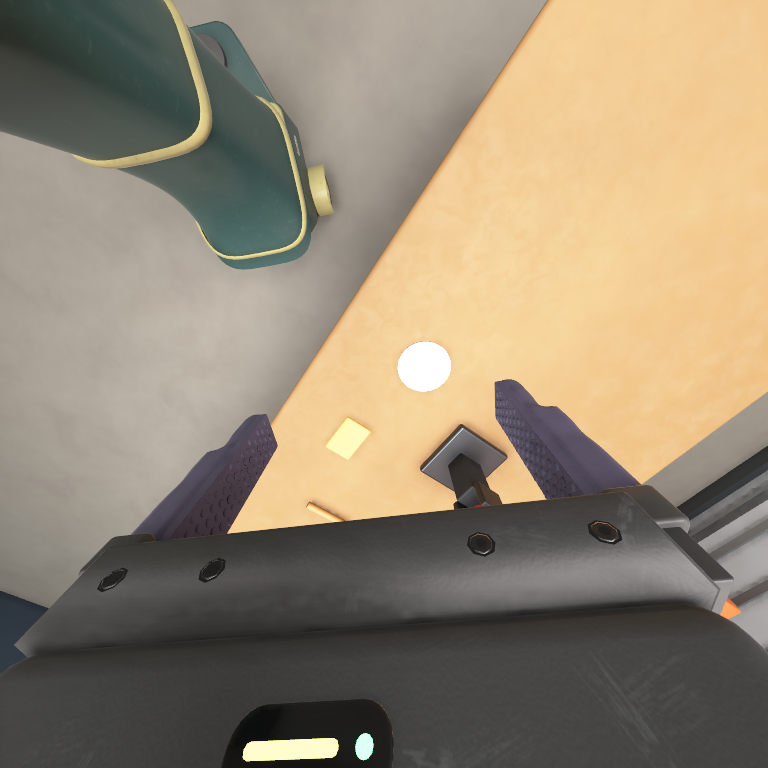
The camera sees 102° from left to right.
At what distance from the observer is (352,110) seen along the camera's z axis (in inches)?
41.87

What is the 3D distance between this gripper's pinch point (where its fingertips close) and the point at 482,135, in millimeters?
493

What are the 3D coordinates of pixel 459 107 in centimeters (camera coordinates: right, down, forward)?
(25.9, -95.0, 105.4)

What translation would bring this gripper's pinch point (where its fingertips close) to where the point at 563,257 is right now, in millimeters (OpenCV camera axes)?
(296, -223, 350)

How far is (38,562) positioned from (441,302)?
10.245 feet

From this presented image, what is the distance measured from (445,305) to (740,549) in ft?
6.715

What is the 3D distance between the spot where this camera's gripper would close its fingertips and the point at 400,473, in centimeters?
56.4

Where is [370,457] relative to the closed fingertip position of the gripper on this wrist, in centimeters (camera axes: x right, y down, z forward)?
(-2.8, 14.5, 51.6)

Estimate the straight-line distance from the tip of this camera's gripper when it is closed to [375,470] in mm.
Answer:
559

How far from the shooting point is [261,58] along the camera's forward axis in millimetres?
1015

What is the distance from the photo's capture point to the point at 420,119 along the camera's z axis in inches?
42.09

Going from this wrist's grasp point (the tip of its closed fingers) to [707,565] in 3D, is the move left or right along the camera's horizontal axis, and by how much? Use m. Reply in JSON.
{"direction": "right", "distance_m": 0.062}

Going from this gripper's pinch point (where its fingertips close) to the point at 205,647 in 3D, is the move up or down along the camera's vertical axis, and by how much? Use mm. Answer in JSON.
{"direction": "down", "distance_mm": 24}

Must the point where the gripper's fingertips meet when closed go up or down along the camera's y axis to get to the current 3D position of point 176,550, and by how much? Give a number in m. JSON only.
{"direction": "down", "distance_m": 0.019}

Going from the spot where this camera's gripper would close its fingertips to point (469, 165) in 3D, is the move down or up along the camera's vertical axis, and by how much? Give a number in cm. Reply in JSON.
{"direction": "up", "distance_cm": 34.0}

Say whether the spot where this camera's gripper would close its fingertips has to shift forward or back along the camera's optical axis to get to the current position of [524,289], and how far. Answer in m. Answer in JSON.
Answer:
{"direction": "forward", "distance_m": 0.371}

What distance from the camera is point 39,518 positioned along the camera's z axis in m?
1.875

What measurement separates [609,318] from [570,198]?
21.4 cm

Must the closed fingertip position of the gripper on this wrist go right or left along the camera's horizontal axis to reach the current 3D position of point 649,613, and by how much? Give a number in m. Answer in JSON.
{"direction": "right", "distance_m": 0.037}

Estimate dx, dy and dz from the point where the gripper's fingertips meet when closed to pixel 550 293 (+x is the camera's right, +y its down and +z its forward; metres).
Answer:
(0.287, -0.170, 0.373)
